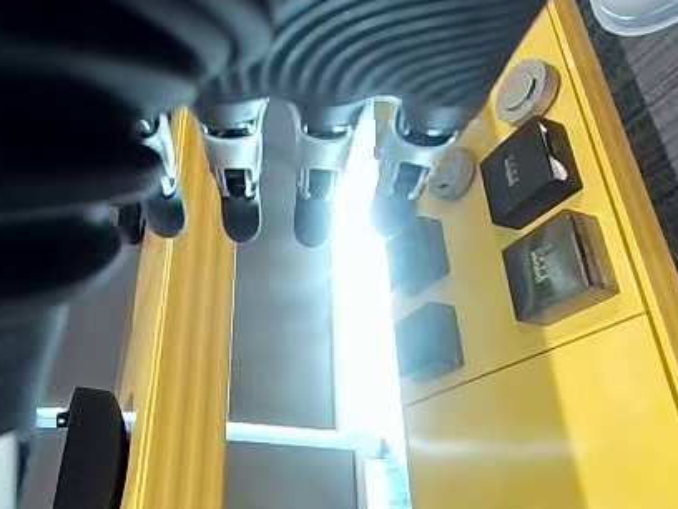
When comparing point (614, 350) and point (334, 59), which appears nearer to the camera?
point (334, 59)

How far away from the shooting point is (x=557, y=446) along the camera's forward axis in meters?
0.61

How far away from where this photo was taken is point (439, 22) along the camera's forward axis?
3.41 inches

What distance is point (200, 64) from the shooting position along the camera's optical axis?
7.2 cm

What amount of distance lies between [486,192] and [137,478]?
589mm

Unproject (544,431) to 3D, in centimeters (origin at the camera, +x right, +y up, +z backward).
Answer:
(22.9, -20.3, -63.2)

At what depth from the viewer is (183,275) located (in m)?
0.34

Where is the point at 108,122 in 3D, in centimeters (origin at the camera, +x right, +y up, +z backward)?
(-2.9, 1.7, -6.4)

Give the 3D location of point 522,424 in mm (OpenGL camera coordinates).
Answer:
(216, -206, -661)

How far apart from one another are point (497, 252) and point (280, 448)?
54.1cm

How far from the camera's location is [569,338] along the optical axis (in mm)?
632

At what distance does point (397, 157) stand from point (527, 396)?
1.970 feet

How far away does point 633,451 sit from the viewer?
54.5 centimetres

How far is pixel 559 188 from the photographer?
2.160 ft

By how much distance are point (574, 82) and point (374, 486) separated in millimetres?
750

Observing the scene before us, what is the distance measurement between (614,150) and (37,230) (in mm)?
697

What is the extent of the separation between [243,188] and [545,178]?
0.58m

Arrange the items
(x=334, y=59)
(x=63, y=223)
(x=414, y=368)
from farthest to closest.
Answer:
(x=414, y=368) > (x=334, y=59) > (x=63, y=223)

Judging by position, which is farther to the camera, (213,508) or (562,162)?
(562,162)

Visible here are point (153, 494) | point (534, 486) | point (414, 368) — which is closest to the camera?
point (153, 494)

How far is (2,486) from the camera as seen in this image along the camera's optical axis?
72 mm

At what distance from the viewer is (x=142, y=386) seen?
32.2 centimetres

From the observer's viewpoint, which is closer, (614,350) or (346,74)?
(346,74)
